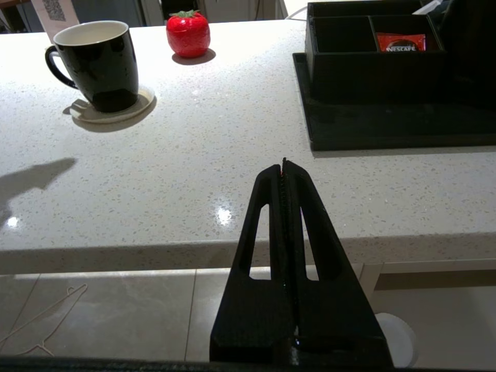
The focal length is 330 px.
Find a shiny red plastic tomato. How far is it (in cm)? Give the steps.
Location: (187, 33)
Edges: (167, 37), (210, 32)
Size in pixels = √((210 − 167)² + (37 − 32)²) = 43 px
Physical size ≈ 7.1 cm
Depth = focal length × physical size / size in pixels = 330 × 7.1 / 43 = 54.5 cm
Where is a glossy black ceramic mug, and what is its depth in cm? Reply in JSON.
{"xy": [96, 65], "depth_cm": 39.5}
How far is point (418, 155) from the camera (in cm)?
34.5
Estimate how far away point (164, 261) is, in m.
0.286
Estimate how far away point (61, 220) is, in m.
0.303
